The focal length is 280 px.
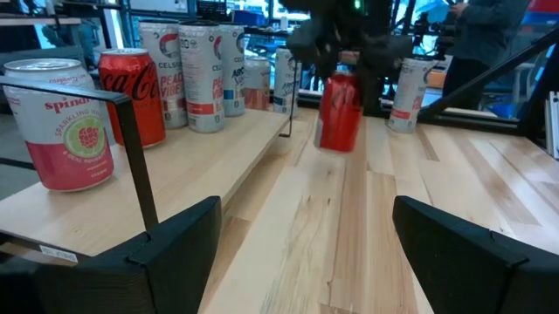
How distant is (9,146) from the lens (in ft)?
6.518

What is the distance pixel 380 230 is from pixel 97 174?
0.316m

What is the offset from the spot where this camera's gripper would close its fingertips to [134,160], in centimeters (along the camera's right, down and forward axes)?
(-9.1, -1.9, 4.5)

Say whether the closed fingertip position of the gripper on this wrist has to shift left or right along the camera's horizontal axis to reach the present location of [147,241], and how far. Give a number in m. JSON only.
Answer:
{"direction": "left", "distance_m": 0.043}

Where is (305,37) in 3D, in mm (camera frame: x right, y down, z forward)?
(28, -147, 336)

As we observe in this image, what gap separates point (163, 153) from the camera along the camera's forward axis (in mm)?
376

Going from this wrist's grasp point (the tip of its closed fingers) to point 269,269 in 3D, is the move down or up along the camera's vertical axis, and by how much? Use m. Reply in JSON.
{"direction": "down", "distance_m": 0.088}

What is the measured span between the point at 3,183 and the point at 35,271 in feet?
7.458

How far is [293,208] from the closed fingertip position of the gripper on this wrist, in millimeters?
258

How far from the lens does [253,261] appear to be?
0.283 m

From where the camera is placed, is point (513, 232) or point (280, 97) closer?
point (513, 232)

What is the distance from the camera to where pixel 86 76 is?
0.875ft

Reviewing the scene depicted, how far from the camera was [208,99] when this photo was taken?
41.9 cm

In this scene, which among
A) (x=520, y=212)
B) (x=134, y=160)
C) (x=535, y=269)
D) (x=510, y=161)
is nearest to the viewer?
(x=535, y=269)

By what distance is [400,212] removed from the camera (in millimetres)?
102

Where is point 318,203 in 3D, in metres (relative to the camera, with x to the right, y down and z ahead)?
(0.049, 0.058, 0.377)

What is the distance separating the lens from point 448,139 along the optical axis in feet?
2.022

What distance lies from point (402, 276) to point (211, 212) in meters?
0.254

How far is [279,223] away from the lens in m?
0.336

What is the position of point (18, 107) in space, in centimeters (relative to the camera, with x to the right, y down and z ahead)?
(-21.7, -4.3, 23.1)

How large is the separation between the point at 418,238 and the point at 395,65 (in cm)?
29.8

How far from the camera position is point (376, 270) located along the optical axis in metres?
0.283

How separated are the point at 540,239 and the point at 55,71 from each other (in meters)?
0.551

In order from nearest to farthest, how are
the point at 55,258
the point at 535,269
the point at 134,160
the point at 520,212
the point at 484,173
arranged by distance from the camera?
the point at 535,269, the point at 134,160, the point at 55,258, the point at 520,212, the point at 484,173

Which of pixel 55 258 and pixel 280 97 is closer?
pixel 55 258

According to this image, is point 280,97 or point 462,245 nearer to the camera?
point 462,245

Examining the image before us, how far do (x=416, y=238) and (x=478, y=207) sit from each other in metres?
0.386
